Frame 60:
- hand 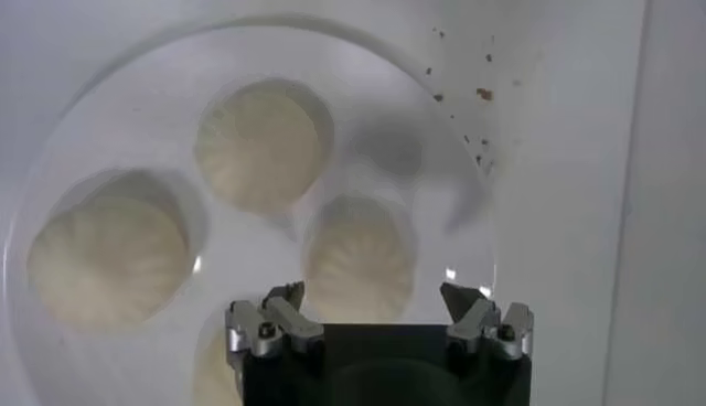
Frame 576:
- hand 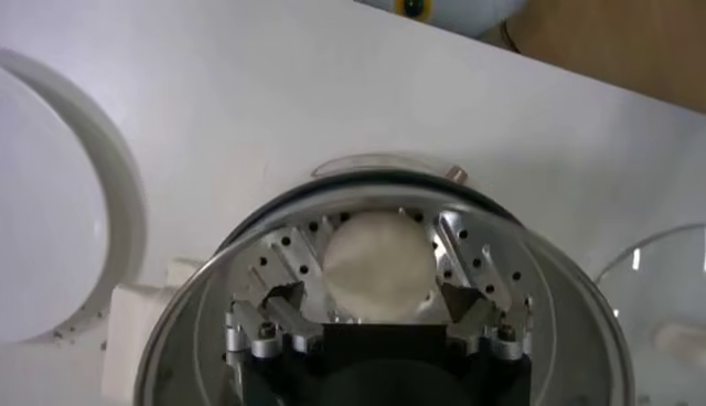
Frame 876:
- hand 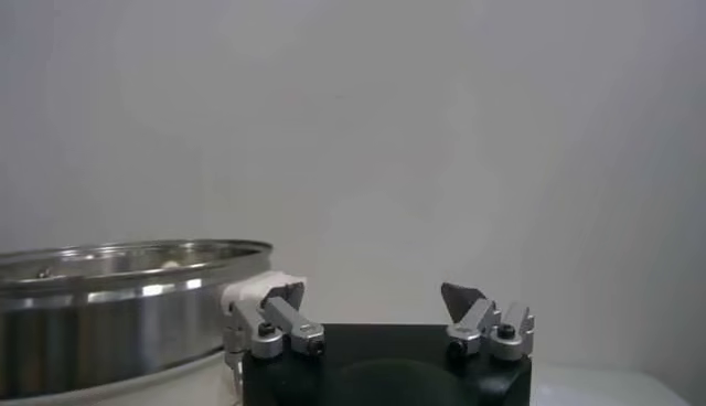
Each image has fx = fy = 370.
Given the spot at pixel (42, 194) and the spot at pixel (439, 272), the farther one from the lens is the spot at pixel (42, 194).
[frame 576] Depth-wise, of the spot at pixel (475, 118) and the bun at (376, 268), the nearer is the bun at (376, 268).
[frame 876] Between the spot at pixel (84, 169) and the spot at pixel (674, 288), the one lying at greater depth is the spot at pixel (84, 169).
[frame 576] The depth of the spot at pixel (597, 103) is 15.5 inches.
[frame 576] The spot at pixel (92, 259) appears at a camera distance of 15.4 inches.
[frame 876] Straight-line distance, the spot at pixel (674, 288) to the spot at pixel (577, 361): 7.0 inches.
